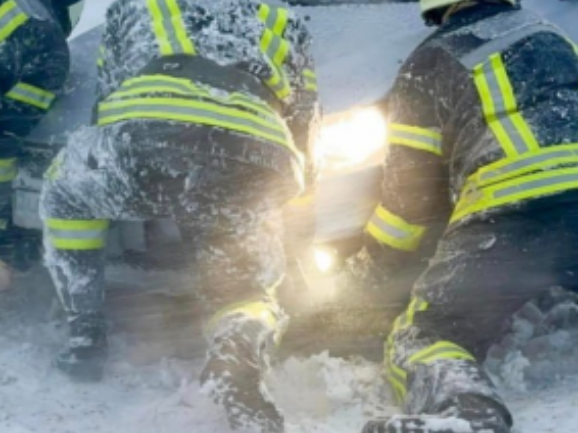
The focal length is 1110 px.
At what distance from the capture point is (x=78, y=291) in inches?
137

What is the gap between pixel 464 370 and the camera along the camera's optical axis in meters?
3.08

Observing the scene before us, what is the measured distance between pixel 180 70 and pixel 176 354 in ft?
3.46

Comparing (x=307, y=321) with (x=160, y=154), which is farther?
(x=307, y=321)

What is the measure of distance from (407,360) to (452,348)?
14 centimetres

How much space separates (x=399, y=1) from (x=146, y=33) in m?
1.18

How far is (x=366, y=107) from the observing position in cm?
361

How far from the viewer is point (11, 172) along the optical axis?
3.79 metres

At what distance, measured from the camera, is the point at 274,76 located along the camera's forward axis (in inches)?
130

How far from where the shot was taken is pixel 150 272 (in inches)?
143

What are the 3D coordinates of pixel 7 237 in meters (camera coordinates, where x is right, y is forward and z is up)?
(-0.99, 3.87, -0.08)

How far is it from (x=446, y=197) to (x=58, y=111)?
4.55 feet

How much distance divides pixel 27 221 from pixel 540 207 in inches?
66.7

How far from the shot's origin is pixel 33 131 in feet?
12.4

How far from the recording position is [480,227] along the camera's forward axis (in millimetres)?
3248

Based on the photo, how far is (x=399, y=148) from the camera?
345 cm

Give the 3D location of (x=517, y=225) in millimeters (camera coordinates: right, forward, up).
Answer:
(658, 3206, -26)

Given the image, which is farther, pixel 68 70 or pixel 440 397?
pixel 68 70

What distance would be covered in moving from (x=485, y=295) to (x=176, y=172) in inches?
38.1

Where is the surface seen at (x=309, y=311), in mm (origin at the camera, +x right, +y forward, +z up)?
(68, 3723, -317)
